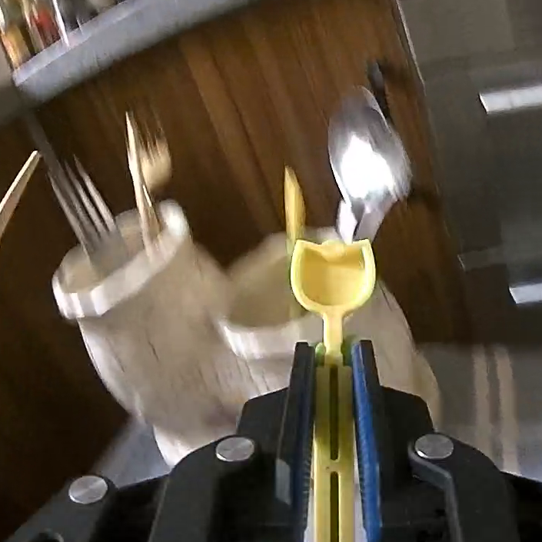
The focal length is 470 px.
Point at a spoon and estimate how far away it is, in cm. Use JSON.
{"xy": [370, 164], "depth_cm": 21.2}
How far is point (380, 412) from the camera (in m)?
0.092
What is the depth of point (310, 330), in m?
0.188
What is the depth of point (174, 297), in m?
0.216
